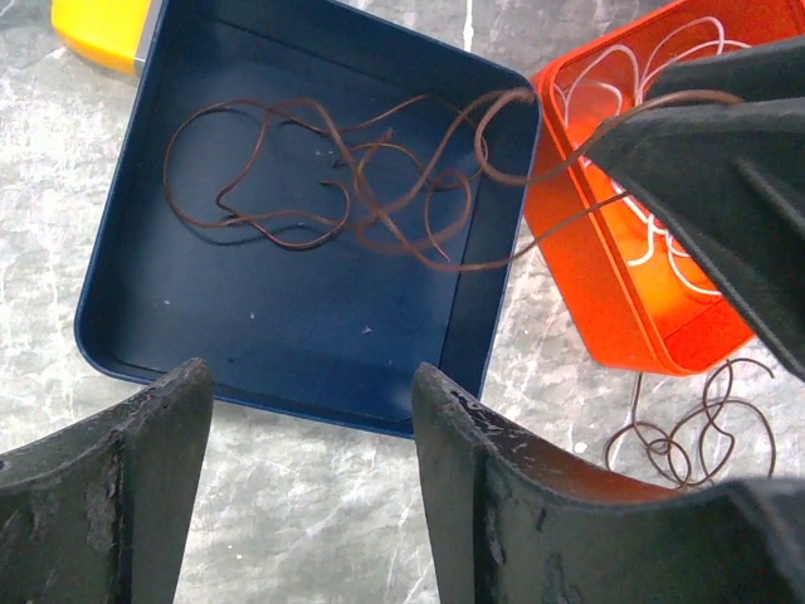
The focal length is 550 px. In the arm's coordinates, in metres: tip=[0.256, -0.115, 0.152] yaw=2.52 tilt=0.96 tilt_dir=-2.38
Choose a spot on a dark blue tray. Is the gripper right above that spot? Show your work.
Dark blue tray: at (313, 326)
Where the gripper would land: (252, 350)
Offset right in the image ≈ 0.032 m
Offset up in the image ≈ 0.013 m
Image right, in the arm's axes = (cos(yaw), sin(yaw)) = (cos(2.52), sin(2.52)) = (-0.813, 0.582)
Image up, in the arm's axes = (-sin(yaw), cos(yaw)) = (-0.582, -0.813)
Move = offset right × image right + offset up × image up = 0.032 × (-0.813, 0.582) + 0.013 × (-0.582, -0.813) = (-0.034, 0.008) m
Goal = tip + move = (0.256, -0.115) + (-0.034, 0.008) = (0.222, -0.107) m
Distance to move = √((-0.034)² + 0.008²) = 0.035 m
Lined up (within 0.02 m)? 0.035 ≥ 0.02, so no
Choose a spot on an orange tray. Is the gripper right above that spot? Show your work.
Orange tray: at (629, 302)
Where the gripper would land: (252, 350)
Offset right in the image ≈ 0.189 m
Offset up in the image ≈ 0.027 m
Image right, in the arm's axes = (cos(yaw), sin(yaw)) = (cos(2.52), sin(2.52)) = (-0.813, 0.582)
Image up, in the arm's axes = (-sin(yaw), cos(yaw)) = (-0.582, -0.813)
Move = offset right × image right + offset up × image up = 0.189 × (-0.813, 0.582) + 0.027 × (-0.582, -0.813) = (-0.169, 0.088) m
Goal = tip + move = (0.256, -0.115) + (-0.169, 0.088) = (0.087, -0.027) m
Distance to move = √((-0.169)² + 0.088²) = 0.191 m
Lined up (within 0.02 m)? 0.191 ≥ 0.02, so no
